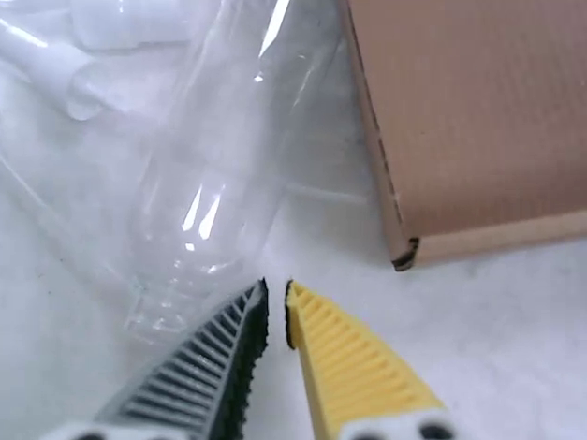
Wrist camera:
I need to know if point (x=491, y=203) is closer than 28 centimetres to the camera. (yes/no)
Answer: Yes
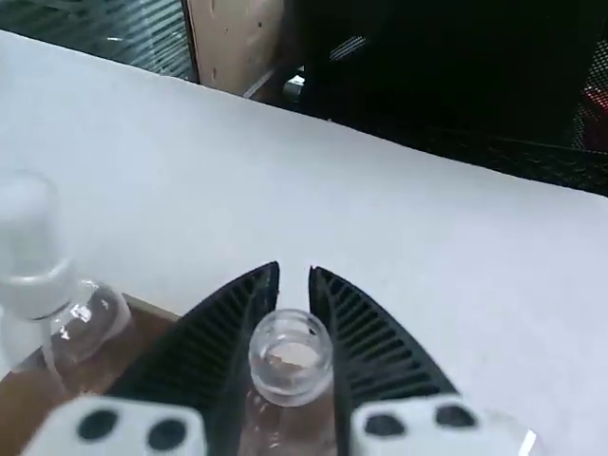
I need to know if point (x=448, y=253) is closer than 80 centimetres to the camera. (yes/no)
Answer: Yes
